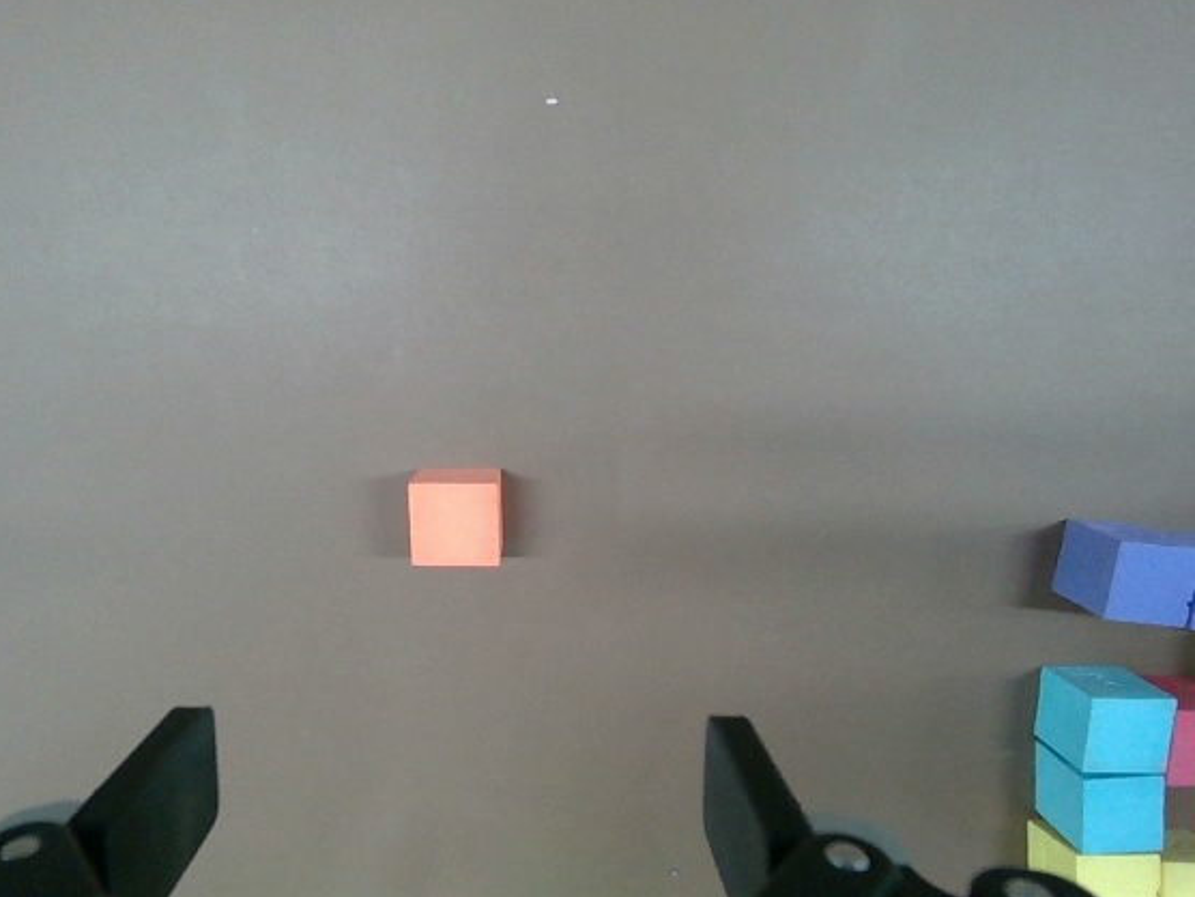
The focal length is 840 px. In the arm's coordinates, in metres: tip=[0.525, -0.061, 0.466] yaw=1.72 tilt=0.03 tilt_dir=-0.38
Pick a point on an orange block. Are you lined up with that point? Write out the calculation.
Orange block: at (452, 504)
Spot straight below the gripper: (510, 454)
Offset right in the picture ≈ -0.041 m
Offset up in the picture ≈ -0.027 m
Picture right, in the arm's axes = (cos(yaw), sin(yaw)) = (cos(1.72), sin(1.72)) = (-0.149, 0.989)
Picture up, in the arm's axes = (-sin(yaw), cos(yaw)) = (-0.989, -0.149)
Move = offset right × picture right + offset up × picture up = -0.041 × (-0.149, 0.989) + (-0.027) × (-0.989, -0.149) = (0.033, -0.037) m
Goal = tip + move = (0.525, -0.061) + (0.033, -0.037) = (0.558, -0.098) m
Length of the move = √(0.033² + (-0.037)²) = 0.050 m
Lined up (within 0.02 m)? 0.050 ≥ 0.02, so no
